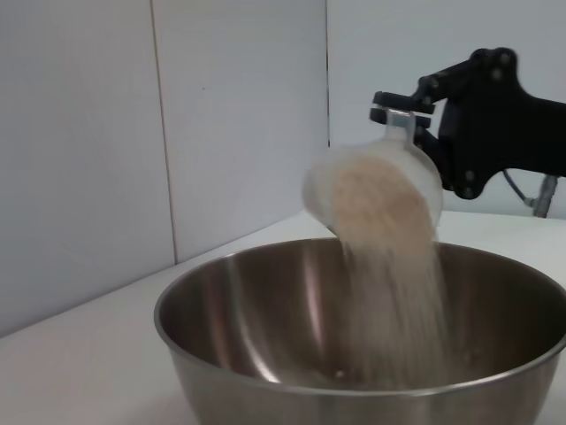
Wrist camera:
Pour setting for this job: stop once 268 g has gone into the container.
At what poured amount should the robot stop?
At 268 g
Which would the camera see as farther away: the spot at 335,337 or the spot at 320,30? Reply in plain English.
the spot at 320,30
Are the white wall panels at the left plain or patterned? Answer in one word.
Plain
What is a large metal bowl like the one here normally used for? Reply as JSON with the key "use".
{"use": "holding or mixing ingredients"}
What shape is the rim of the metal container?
The rim of the metal container is round.
